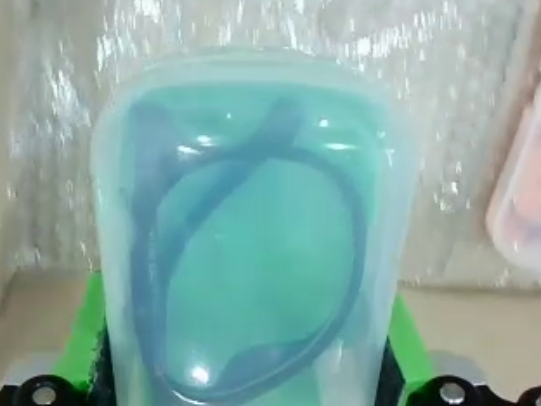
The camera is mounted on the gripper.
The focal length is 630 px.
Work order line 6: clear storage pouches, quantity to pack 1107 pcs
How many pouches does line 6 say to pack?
Line 6 says to pack 1107 pcs.
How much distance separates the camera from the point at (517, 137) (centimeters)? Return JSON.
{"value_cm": 27.5}
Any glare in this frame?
Yes, bright reflections on the shiny plastic.
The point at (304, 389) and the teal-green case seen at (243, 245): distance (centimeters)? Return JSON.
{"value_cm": 3.2}
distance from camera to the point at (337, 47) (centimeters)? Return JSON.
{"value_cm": 25.5}
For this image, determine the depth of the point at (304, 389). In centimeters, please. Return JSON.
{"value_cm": 11.7}
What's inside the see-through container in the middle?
A dark bluish loop that looks like a cable or strap is inside it, against a teal-green backing.
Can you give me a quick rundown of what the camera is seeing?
A translucent container with a teal-green interior fills the middle of the view, between bright green and black gripper parts at the bottom. Behind it is shiny, crinkled clear plastic that looks like bubble wrap over a tan surface. Part of a pinkish translucent item shows at the right edge.
